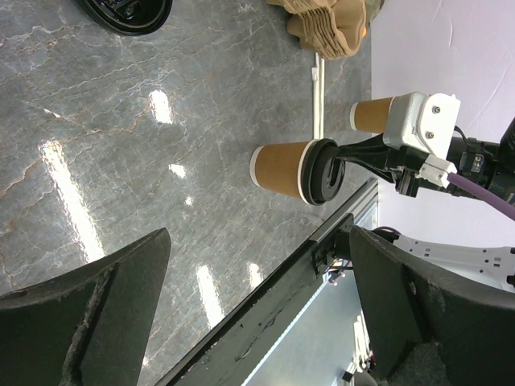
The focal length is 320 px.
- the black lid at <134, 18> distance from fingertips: 23.6 cm.
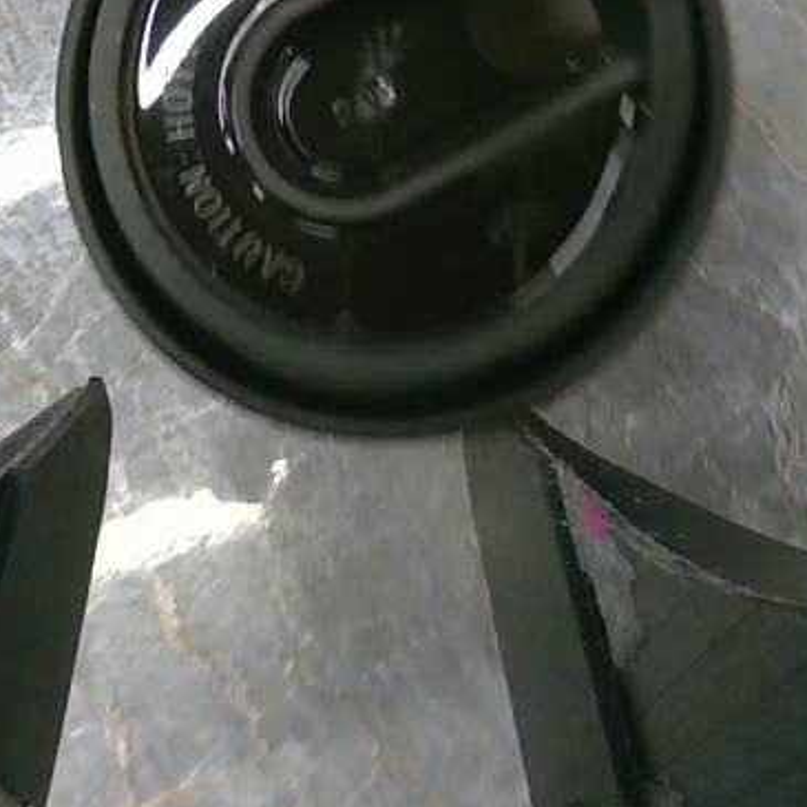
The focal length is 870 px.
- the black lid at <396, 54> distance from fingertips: 6.8 cm.
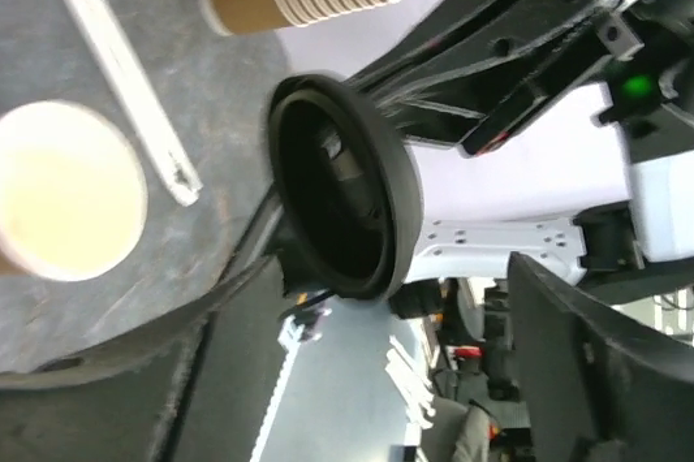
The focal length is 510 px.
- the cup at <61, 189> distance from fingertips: 18.8 cm.
